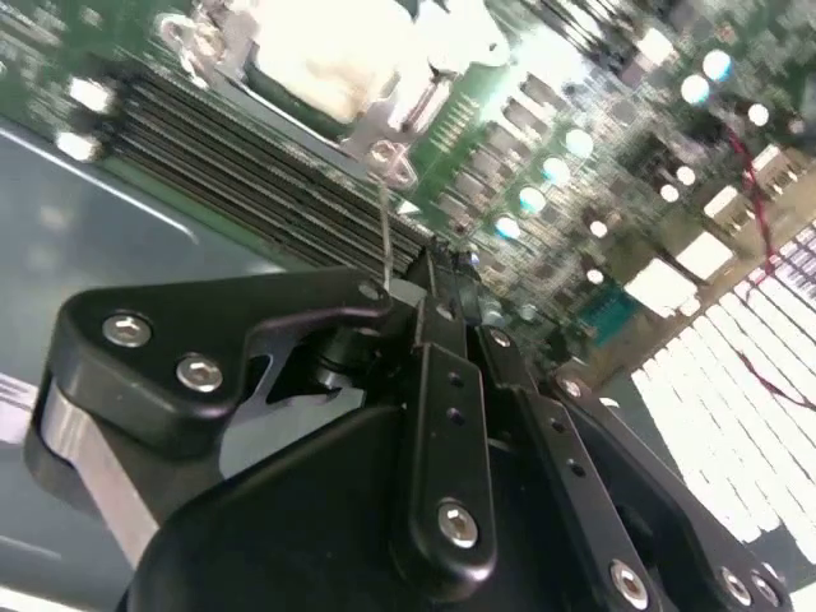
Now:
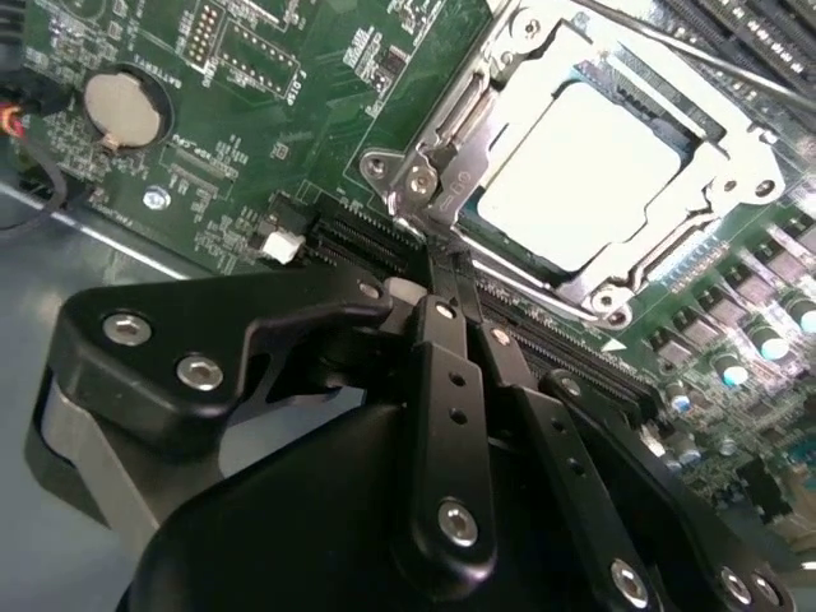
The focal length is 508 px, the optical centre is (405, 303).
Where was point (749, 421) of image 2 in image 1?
[540, 284]
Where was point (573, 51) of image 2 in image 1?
out of view
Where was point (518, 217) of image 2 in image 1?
[291, 71]
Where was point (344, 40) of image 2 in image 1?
out of view
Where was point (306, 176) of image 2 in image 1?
[118, 43]
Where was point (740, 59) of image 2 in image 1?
out of view
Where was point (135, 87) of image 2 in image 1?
out of view
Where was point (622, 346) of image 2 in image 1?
[416, 208]
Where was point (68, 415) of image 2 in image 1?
on the gripper
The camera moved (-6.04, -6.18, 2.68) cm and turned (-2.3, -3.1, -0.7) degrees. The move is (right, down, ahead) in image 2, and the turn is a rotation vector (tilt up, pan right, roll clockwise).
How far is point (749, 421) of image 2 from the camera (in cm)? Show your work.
In image 1: (540, 284)
Lens distortion: small
Corrected for the turn = (540, 284) rotated by (2.3, 3.1, 0.7) degrees = (571, 265)
Disparity in x = 571 - 749 = -178 px
Pixels from centre = 571 - 405 = 166 px
Depth = (focal length * move right - pixels from centre * move ahead) / disparity = (508 * (-6.04) - 166 * 2.68) / (-178) = (-3068.32 - 444.88) / (-178) = -3513.2 / (-178) = 19.7 cm
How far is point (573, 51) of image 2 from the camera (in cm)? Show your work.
In image 1: out of view, so can't triangulate
Estimated depth ~ 11.8 cm
